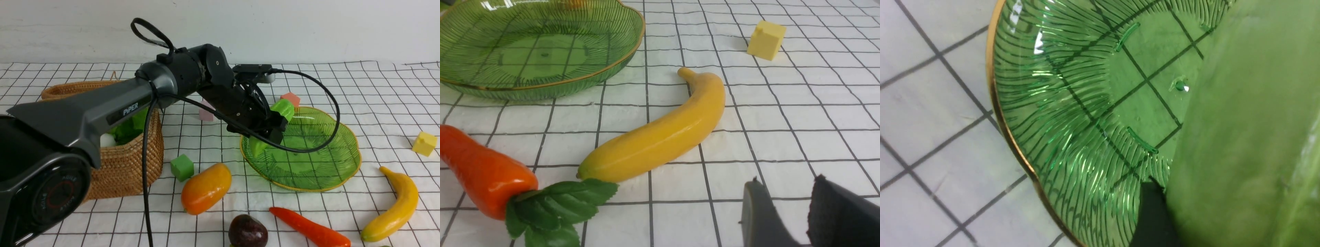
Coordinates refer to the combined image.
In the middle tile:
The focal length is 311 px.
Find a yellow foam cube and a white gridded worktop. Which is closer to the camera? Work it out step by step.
Yellow foam cube: pixel (766, 39), depth ≈ 39.8 cm
White gridded worktop: pixel (800, 113), depth ≈ 33.8 cm
Comparison: 33.8 < 39.8
Answer: white gridded worktop
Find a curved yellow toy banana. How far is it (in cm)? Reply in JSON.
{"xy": [660, 133], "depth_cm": 25.4}
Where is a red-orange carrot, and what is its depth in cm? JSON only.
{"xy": [481, 175], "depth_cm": 21.2}
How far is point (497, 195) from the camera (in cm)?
20.6
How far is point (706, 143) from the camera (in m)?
0.30
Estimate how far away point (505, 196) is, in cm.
20.9
